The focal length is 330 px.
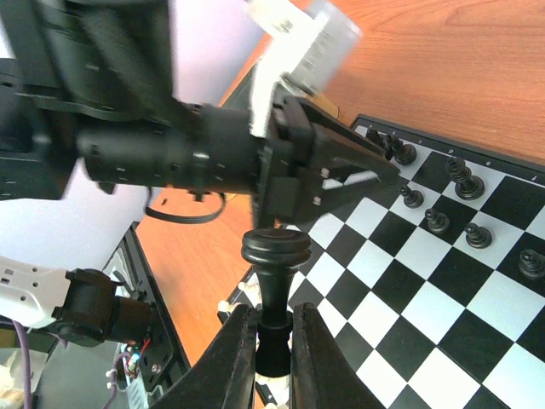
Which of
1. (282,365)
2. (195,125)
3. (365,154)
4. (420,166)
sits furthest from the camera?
(420,166)

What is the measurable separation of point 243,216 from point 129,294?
29.7 centimetres

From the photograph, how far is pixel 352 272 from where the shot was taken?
291mm

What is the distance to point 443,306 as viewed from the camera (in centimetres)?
23.0

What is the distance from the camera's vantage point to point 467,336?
8.36 inches

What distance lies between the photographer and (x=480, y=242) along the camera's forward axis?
227 mm

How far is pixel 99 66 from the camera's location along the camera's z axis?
14.8 cm

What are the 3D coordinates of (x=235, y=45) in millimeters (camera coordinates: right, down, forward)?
(-80, -345, 728)

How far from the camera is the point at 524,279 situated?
0.670 feet

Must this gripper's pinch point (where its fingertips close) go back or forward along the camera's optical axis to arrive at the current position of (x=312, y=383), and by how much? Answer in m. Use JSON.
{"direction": "back", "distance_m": 0.041}

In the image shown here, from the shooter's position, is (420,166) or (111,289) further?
(111,289)

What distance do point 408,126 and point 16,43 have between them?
0.315 m

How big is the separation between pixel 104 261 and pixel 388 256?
2.291 ft

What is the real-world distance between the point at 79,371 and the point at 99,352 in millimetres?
73

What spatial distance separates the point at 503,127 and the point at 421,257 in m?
0.129

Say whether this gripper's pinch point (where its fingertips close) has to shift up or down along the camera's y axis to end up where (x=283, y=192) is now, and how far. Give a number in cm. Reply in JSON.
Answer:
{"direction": "up", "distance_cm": 3.8}

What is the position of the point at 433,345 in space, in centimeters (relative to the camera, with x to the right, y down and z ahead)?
(10.9, 9.7, 22.4)

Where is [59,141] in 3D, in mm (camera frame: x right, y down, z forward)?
(-120, -34, 185)

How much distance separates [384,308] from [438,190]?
0.340 ft

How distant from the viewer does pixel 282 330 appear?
3.47 inches

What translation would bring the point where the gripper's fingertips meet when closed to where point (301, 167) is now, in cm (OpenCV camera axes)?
(1.5, -5.3, 9.9)

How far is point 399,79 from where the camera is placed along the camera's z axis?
372 mm

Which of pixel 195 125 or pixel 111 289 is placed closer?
pixel 195 125

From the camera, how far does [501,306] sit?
0.679ft

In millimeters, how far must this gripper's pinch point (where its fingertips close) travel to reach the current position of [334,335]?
204

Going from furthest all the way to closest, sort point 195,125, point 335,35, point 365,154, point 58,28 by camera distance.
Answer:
point 365,154 > point 195,125 > point 335,35 > point 58,28
